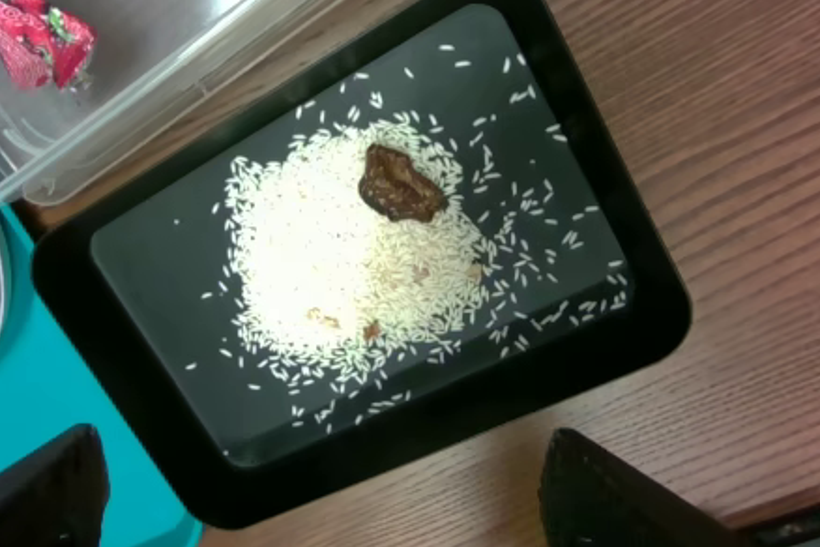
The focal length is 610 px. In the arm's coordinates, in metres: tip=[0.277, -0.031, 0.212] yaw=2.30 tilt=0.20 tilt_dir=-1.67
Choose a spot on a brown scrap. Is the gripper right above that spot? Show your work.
Brown scrap: pixel (403, 180)
Where the gripper would land: (380, 199)
Error right in the image ≈ 0.009 m
Error up in the image ≈ 0.008 m
Image right, in the arm's axes = (cos(yaw), sin(yaw)) = (cos(2.30), sin(2.30)) = (-0.666, 0.746)
Image up, in the arm's axes = (-sin(yaw), cos(yaw)) = (-0.746, -0.666)
Move = error right · image right + error up · image up = 0.009 · (-0.666, 0.746) + 0.008 · (-0.746, -0.666) = (-0.012, 0.001) m
Goal = tip + move = (0.277, -0.031) + (-0.012, 0.001) = (0.265, -0.030) m
Length of the move = √((-0.012)² + 0.001²) = 0.012 m
Lined up (within 0.02 m)? 0.012 < 0.02, so yes
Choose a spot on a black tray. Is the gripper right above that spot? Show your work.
Black tray: pixel (607, 308)
Where the gripper would land: (380, 199)
Error right in the image ≈ 0.113 m
Error up in the image ≈ -0.057 m
Image right, in the arm's axes = (cos(yaw), sin(yaw)) = (cos(2.30), sin(2.30)) = (-0.666, 0.746)
Image up, in the arm's axes = (-sin(yaw), cos(yaw)) = (-0.746, -0.666)
Move = error right · image right + error up · image up = 0.113 · (-0.666, 0.746) + (-0.057) · (-0.746, -0.666) = (-0.033, 0.122) m
Goal = tip + move = (0.277, -0.031) + (-0.033, 0.122) = (0.244, 0.091) m
Length of the move = √((-0.033)² + 0.122²) = 0.126 m
Lined up (within 0.02 m)? 0.126 ≥ 0.02, so no
